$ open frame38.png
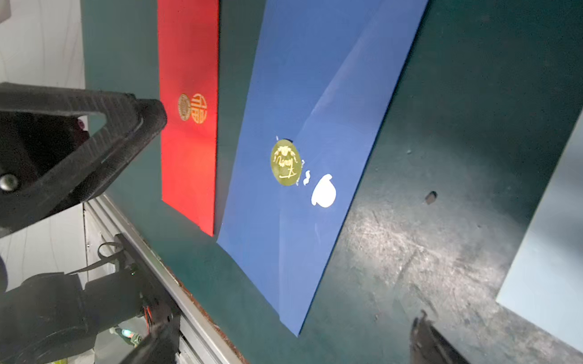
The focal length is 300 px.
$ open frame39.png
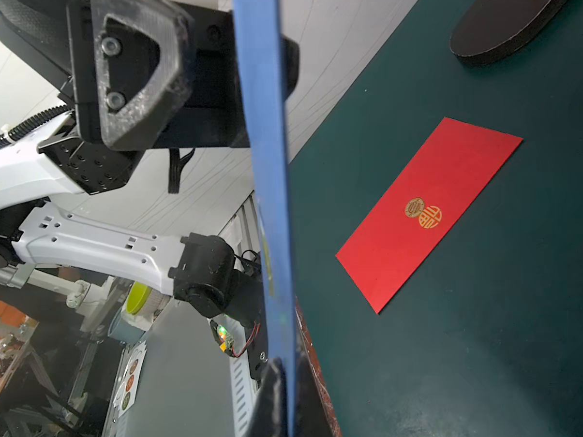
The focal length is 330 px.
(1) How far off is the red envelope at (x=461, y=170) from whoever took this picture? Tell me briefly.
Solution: Roughly 296 millimetres from the viewpoint.
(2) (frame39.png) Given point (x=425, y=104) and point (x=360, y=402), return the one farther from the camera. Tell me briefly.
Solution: Point (x=425, y=104) sits farther back.
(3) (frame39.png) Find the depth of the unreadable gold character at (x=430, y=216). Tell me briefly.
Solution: Roughly 296 millimetres from the viewpoint.
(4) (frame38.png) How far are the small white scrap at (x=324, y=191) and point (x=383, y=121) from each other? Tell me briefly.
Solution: About 55 millimetres apart.
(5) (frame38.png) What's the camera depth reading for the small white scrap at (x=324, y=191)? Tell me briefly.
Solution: The small white scrap at (x=324, y=191) sits about 190 millimetres away.
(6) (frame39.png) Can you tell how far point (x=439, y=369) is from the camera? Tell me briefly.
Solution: Point (x=439, y=369) sits about 244 millimetres away.
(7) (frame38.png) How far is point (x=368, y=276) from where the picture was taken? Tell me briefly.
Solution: Point (x=368, y=276) sits about 177 millimetres away.
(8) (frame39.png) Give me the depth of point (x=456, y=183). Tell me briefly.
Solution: Maybe 295 millimetres.
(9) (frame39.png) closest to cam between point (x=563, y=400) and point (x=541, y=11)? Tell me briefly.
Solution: Pretty sure it's point (x=563, y=400).
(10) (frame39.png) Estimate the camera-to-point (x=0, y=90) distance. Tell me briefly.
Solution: I'd estimate 551 millimetres.
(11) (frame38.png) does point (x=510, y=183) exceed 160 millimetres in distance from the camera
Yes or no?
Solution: no
